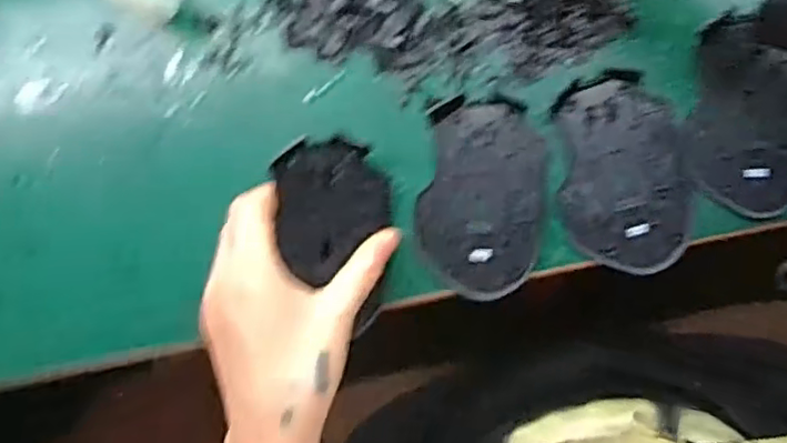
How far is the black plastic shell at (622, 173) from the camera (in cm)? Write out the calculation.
Edges: (605, 72), (645, 276)
Physical span ≈ 12.1 cm
Span in pixels = √((645 − 605)² + (276 − 72)²) = 208 px
Focal length ≈ 680 px
Depth = focal length × physical span / span in pixels = 680 × 12.1 / 208 = 39.6 cm
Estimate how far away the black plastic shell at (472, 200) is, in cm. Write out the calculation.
Edges: (496, 99), (469, 298)
Physical span ≈ 11.7 cm
Span in pixels = √((496 − 469)² + (298 − 99)²) = 201 px
Depth = focal length × physical span / span in pixels = 680 × 11.7 / 201 = 39.6 cm
